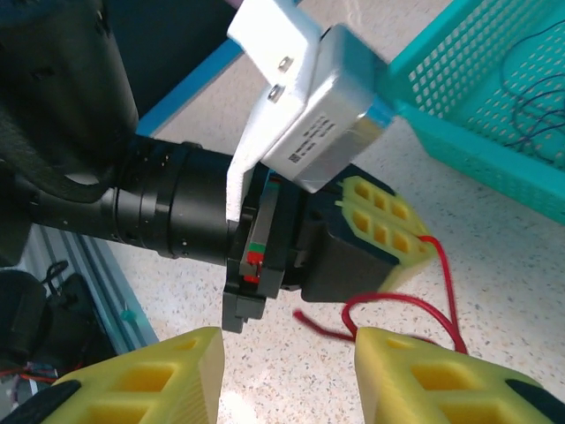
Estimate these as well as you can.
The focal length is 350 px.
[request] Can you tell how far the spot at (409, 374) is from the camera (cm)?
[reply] The camera is 6.6 cm from the spot at (409, 374).
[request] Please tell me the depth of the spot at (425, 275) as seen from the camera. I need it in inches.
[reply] Looks like 12.6 in.
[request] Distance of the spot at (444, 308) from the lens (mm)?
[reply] Around 302 mm.
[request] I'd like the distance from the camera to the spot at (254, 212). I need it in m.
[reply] The camera is 0.142 m from the spot at (254, 212).
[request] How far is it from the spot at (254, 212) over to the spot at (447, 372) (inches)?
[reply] 3.6 in or so.
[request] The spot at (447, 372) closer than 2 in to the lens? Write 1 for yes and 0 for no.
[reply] 0
